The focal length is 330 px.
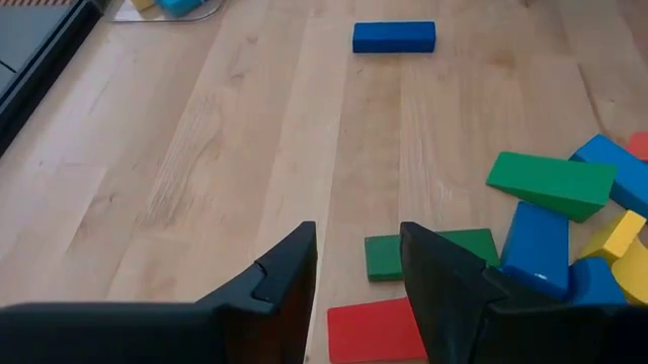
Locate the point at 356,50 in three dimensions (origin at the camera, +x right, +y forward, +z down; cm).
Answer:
(2.7, 29.5, -12.2)

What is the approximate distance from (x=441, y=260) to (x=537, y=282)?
126 mm

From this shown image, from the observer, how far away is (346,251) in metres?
0.210

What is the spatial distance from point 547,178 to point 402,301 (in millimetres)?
118

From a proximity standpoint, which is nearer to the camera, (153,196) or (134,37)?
(153,196)

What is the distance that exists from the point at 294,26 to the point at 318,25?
0.025 metres

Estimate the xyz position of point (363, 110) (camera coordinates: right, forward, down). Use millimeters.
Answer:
(30, 265, -60)

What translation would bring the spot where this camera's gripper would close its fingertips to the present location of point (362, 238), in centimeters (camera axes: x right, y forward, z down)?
(1.4, 10.4, 1.5)

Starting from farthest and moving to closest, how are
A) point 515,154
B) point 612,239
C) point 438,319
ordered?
point 515,154 > point 612,239 > point 438,319

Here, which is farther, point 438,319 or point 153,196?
point 153,196

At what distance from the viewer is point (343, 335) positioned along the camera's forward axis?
18.4cm

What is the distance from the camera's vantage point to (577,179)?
0.634 feet

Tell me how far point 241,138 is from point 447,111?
164 millimetres

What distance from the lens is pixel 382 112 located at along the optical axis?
0.859ft

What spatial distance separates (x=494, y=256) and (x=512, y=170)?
0.065 metres

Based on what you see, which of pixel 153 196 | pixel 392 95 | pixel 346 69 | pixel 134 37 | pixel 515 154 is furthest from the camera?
pixel 134 37

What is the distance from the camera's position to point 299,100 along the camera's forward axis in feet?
0.914

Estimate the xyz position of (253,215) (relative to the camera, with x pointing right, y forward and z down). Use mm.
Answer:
(-51, 230, 22)

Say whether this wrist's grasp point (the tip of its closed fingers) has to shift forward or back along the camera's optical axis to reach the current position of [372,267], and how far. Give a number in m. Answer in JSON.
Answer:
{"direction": "forward", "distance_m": 0.081}

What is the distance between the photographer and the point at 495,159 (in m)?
0.230

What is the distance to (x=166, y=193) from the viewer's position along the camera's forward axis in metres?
0.248

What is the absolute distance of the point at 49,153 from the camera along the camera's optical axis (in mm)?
282

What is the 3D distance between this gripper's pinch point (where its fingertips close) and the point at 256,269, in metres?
0.045

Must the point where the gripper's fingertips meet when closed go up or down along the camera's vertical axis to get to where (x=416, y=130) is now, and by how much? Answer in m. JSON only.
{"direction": "up", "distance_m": 0.060}

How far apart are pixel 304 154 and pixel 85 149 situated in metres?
0.193

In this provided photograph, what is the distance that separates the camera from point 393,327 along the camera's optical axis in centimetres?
18.2

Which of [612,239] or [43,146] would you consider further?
[43,146]
